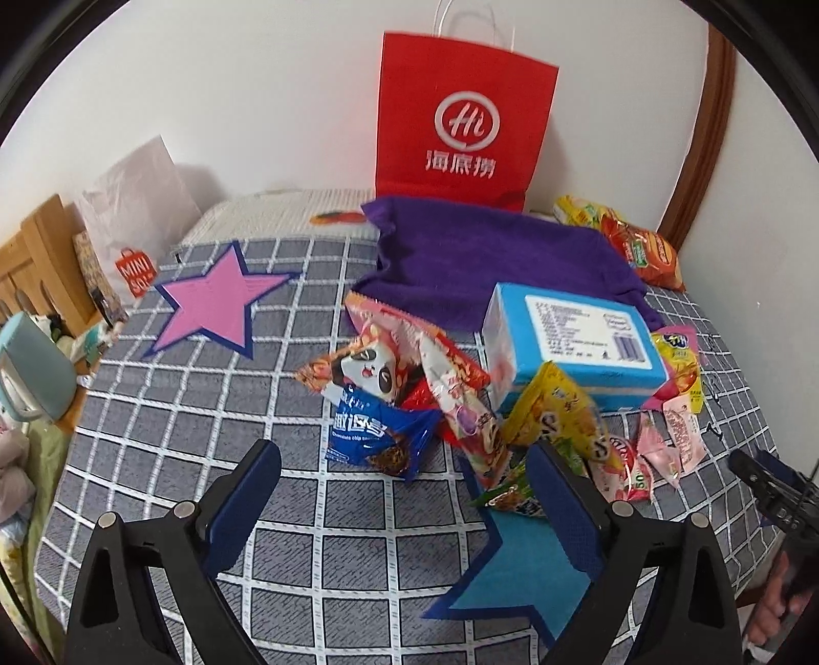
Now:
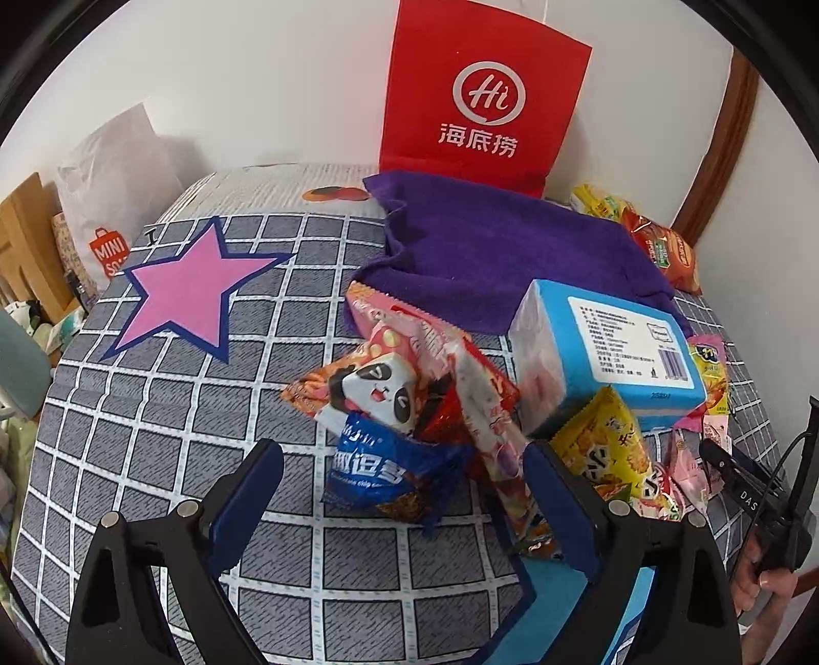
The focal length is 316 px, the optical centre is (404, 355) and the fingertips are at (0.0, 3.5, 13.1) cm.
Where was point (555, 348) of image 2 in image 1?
[509, 336]
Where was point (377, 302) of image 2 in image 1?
[368, 306]
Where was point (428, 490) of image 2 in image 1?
[407, 445]
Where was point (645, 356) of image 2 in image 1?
[597, 341]
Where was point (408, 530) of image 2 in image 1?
[393, 482]
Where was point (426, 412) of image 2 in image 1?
[406, 388]
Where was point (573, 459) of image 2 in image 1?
[529, 426]
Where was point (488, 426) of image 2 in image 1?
[447, 392]
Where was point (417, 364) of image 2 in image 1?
[397, 350]
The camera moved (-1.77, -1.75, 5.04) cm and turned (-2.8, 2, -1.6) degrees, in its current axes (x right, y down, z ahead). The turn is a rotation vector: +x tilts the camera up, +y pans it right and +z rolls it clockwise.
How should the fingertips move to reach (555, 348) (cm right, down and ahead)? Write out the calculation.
Match in image 1: (509, 336)
Lens distortion: too large to triangulate
Depth by eye ~ 16.0 cm
Right of the camera ~ 8.3 cm
Down from the camera ~ -0.4 cm
From the fingertips = (right, down, depth) - fingertips = (8.3, -0.4, 16.0) - (0.0, 3.5, 13.1) = (8.3, -3.9, 2.9) cm
If I closed now, would that point be between the fingertips? no
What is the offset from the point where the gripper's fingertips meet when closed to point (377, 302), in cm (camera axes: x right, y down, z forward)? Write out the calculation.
Match in image 1: (368, 306)
Lens distortion: small
With the camera's turn undone = (368, 306) rotated by (2.8, -2, 1.6) degrees = (358, 289)
Disparity in x = 358 - 377 = -19 px
Pixels from centre = 358 - 404 = -46 px
Depth = (focal length * move right - pixels from centre * move ahead) / disparity = (316 * (-1.77) - (-46) * 5.04) / (-19) = (-559.32 - (-231.84)) / (-19) = -327.48 / (-19) = 17.2 cm
Right of the camera = (x - centre x) * depth / focal length = (377 - 404) * 17.2 / 316 = -1.5 cm
Down from the camera = (y - centre y) * depth / focal length = (302 - 355) * 17.2 / 316 = -2.9 cm
From the fingertips = (right, down, depth) - fingertips = (-1.5, -2.9, 17.2) - (0.0, 3.5, 13.1) = (-1.5, -6.4, 4.1) cm
If I closed now, would that point be between the fingertips? no
